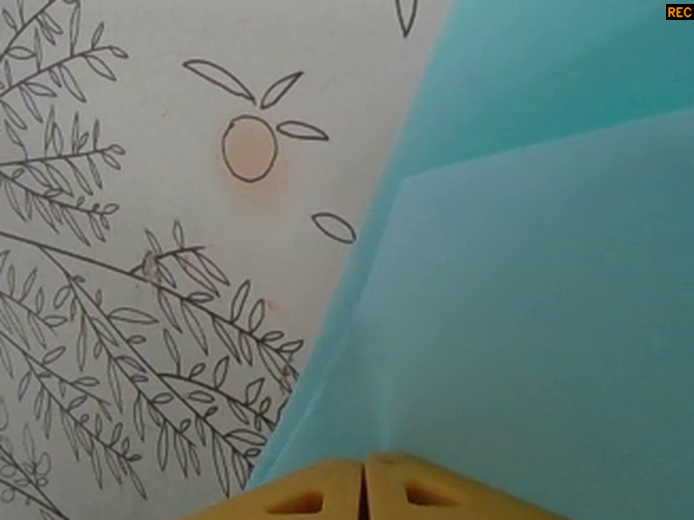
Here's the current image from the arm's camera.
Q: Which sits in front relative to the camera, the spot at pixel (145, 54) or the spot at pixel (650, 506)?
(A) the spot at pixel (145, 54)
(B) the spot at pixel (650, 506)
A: (B) the spot at pixel (650, 506)
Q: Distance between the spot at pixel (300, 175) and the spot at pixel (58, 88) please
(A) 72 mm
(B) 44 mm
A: (B) 44 mm
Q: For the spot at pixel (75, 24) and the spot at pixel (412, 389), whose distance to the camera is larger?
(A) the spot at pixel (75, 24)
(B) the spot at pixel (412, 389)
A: (A) the spot at pixel (75, 24)
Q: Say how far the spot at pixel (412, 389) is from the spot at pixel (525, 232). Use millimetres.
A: 22 mm
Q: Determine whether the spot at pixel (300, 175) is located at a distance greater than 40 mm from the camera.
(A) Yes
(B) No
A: (A) Yes
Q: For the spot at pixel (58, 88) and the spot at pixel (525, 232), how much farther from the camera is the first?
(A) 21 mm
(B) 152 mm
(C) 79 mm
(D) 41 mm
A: (D) 41 mm
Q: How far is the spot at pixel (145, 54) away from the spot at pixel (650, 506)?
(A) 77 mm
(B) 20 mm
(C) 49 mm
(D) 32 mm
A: (A) 77 mm
